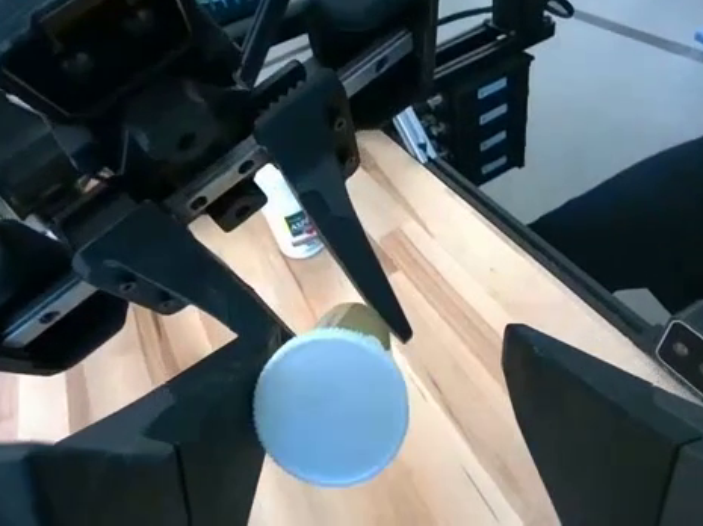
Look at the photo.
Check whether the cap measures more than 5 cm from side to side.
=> No
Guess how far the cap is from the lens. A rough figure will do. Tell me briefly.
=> Depth: 8 cm.
